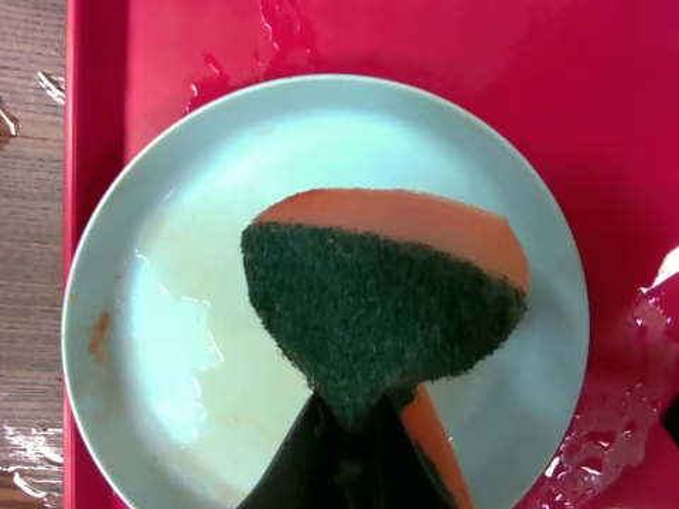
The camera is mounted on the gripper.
[INFO] distance the spot at pixel [590, 106] to the spot at pixel [10, 233] (m): 0.226
[INFO] distance the spot at pixel [567, 214] to the spot at pixel [135, 207] (m): 0.164
[INFO] distance the spot at pixel [658, 82] to the spot at pixel [228, 434] (m): 0.221
[INFO] estimated depth of the spot at pixel [135, 207] (m): 0.163
[INFO] viewer distance to the spot at pixel [10, 233] (m): 0.171
[INFO] the spot at pixel [567, 214] depth value (m): 0.181
